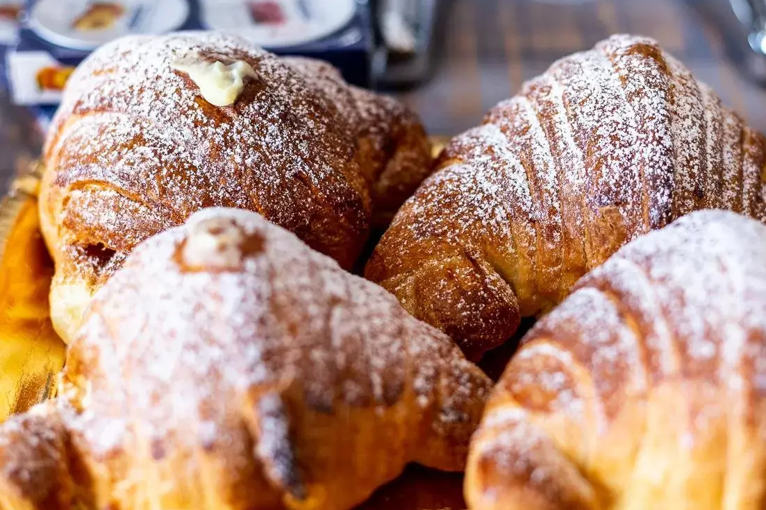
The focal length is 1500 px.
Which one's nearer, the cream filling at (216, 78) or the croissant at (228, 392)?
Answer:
the croissant
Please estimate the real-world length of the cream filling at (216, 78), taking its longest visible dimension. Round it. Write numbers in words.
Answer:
one inch
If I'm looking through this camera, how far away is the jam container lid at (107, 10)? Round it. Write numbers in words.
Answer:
twenty-four inches
